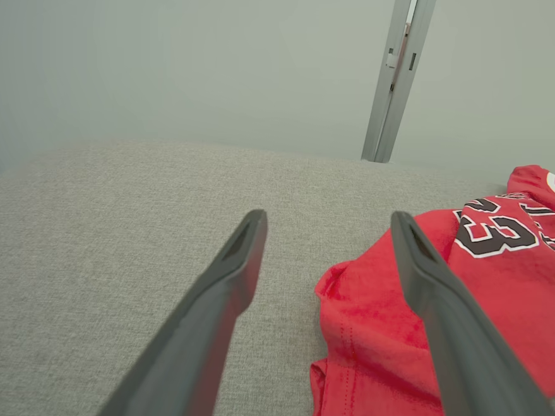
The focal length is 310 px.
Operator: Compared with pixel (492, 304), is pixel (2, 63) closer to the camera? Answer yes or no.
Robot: No
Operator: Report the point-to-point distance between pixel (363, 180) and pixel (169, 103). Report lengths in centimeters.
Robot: Around 53.7 cm
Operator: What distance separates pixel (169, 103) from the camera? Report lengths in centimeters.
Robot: Around 73.7 cm
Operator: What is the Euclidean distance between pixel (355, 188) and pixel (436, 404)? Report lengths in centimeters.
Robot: Around 24.8 cm
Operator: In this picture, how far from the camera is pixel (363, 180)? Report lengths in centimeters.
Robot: Around 39.2 cm
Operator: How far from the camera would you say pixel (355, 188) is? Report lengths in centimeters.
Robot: Around 36.5 cm
